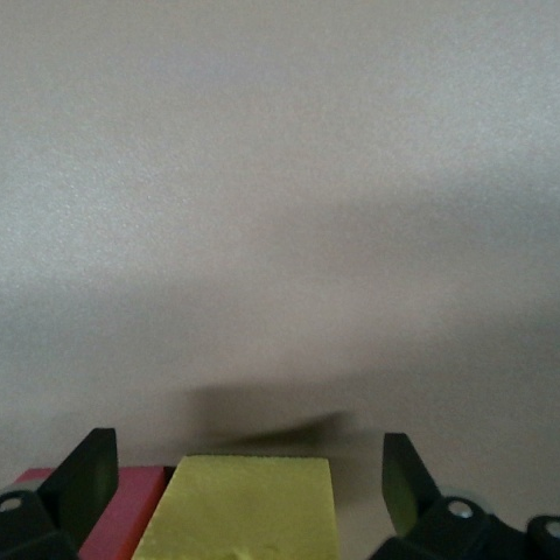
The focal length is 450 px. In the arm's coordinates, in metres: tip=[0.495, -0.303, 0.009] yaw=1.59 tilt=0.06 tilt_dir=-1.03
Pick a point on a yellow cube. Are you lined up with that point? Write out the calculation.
Yellow cube: pixel (242, 508)
Spot straight below the gripper: (255, 436)
Gap right in the picture ≈ -0.001 m
Gap up in the picture ≈ -0.011 m
Picture right, in the arm's axes = (cos(yaw), sin(yaw)) = (cos(1.59), sin(1.59)) = (-0.019, 1.000)
Picture up, in the arm's axes = (-sin(yaw), cos(yaw)) = (-1.000, -0.019)
Move = gap right × picture right + gap up × picture up = -0.001 × (-0.019, 1.000) + (-0.011) × (-1.000, -0.019) = (0.011, -0.001) m
Target = tip + move = (0.495, -0.303) + (0.011, -0.001) = (0.506, -0.304) m
Length of the move = √(0.011² + (-0.001)²) = 0.011 m
Lined up (within 0.02 m)? 0.011 < 0.02, so yes
